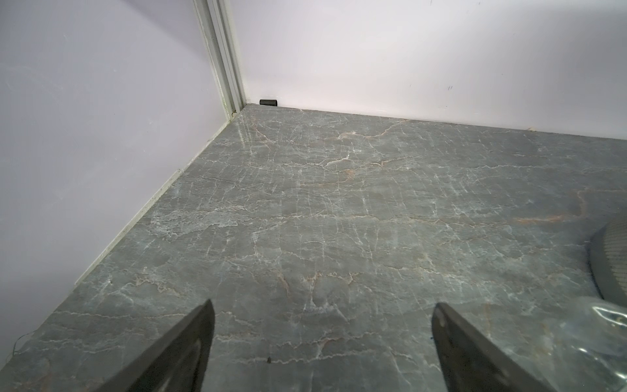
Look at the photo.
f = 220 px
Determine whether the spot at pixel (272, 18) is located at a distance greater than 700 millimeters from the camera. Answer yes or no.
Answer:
No
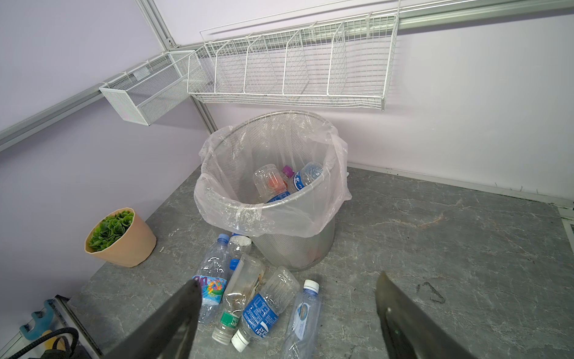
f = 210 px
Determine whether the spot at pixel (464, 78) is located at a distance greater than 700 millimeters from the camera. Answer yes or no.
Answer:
No
